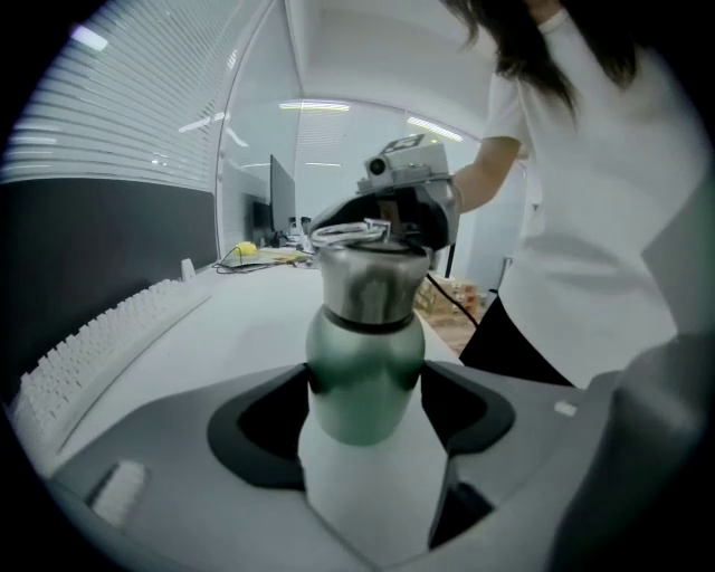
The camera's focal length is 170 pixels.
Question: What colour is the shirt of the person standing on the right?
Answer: White

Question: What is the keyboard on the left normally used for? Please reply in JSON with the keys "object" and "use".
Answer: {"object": "keyboard", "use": "typing text and commands into a computer"}

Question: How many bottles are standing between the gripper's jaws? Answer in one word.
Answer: One

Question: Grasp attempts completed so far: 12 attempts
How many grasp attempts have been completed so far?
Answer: 12 attempts

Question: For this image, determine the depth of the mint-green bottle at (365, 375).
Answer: approx. 86mm

